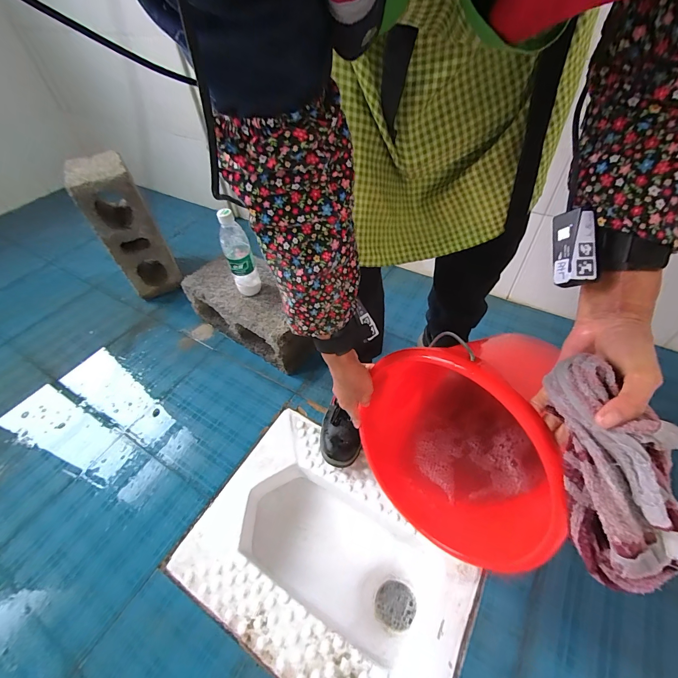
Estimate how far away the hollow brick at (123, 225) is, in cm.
102.4
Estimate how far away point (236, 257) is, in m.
0.78
